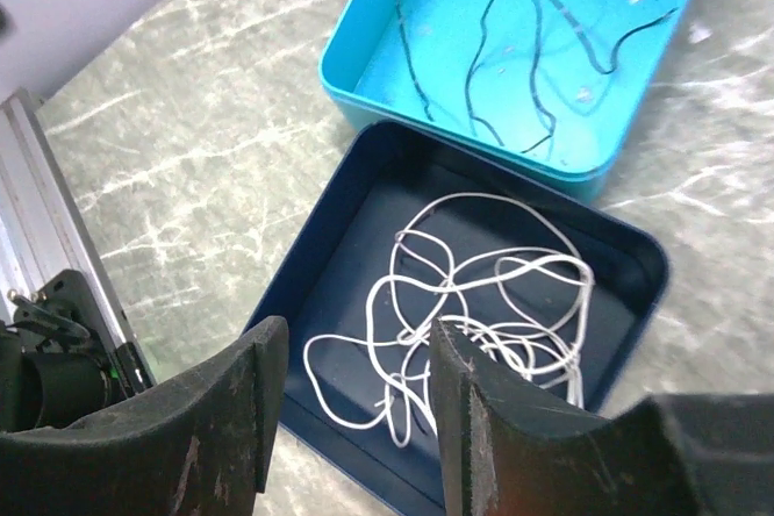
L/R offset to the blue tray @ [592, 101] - right: 14.0 cm
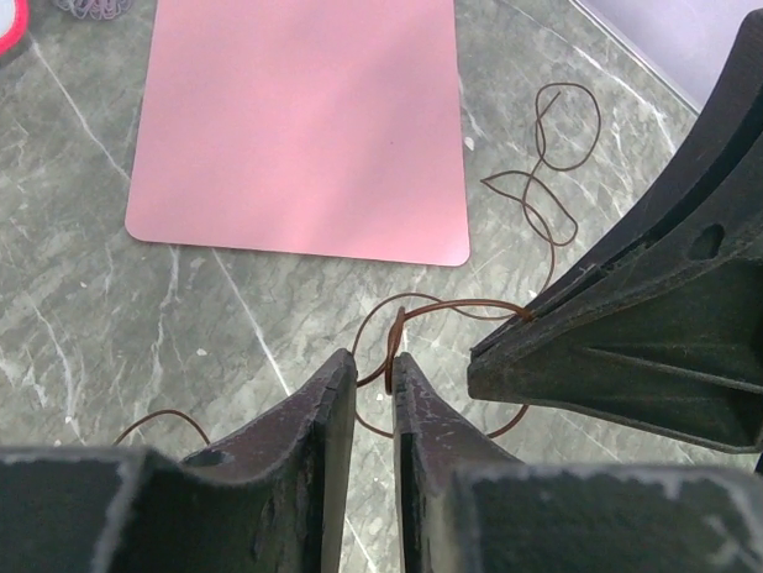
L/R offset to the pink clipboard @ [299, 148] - left: 6.0 cm
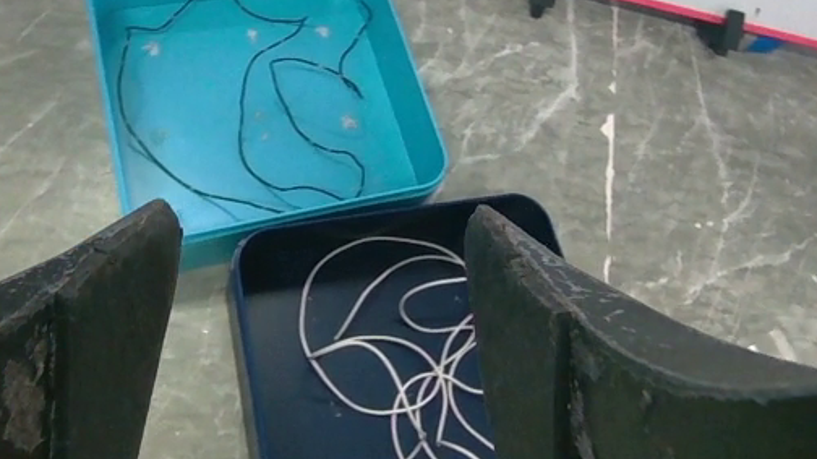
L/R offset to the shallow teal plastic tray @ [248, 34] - left: 6.6 cm
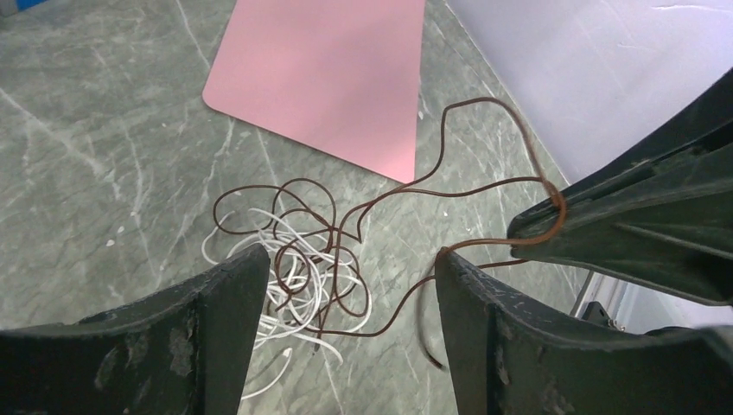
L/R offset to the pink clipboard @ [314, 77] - left: 4.8 cm
